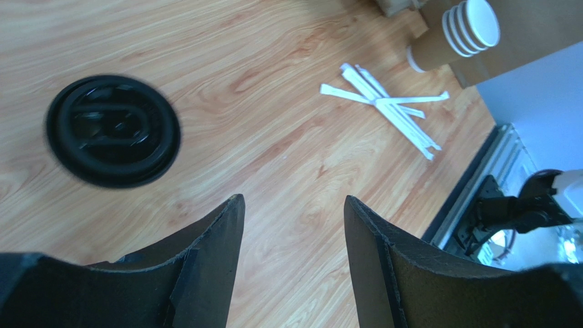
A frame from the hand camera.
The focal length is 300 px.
[request] Estimate depth: the lid at pixel (113,130). (in cm)
[reply] 21.0
[request] Estimate depth: the spot at pixel (441,73). (in cm)
[reply] 63.2
[request] Estimate depth: the spot at pixel (17,144). (in cm)
[reply] 26.0
[request] Estimate depth: the spot at pixel (199,123). (in cm)
[reply] 34.7
[request] Estimate depth: the spot at pixel (183,47). (in cm)
[reply] 35.5
[request] Estimate depth: the spot at pixel (157,67). (in cm)
[reply] 33.5
[request] Determine whether the spot at pixel (563,137) or the spot at pixel (69,148) is closer to the camera.
[reply] spot at pixel (69,148)
[request] Judging from the image, how far is the spot at pixel (441,73) from the spot at pixel (157,67) in cm?
[reply] 56.4
